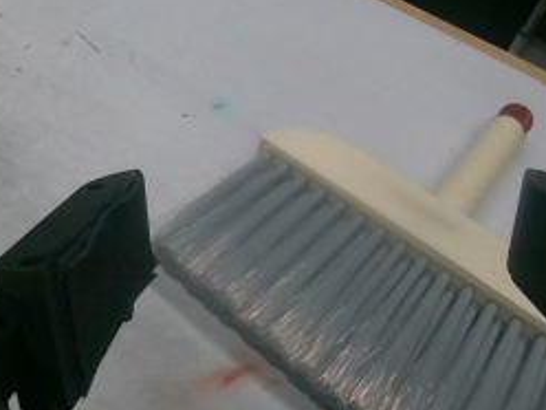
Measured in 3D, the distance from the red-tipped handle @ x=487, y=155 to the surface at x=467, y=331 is 0.123 m.
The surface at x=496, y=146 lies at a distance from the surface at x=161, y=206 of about 0.182 m.
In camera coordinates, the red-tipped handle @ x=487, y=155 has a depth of 0.253 m.
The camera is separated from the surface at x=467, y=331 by 0.165 m.
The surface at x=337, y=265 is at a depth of 0.175 m.
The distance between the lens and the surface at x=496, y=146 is 0.258 m.
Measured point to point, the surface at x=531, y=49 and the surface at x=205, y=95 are 1.580 m apart.
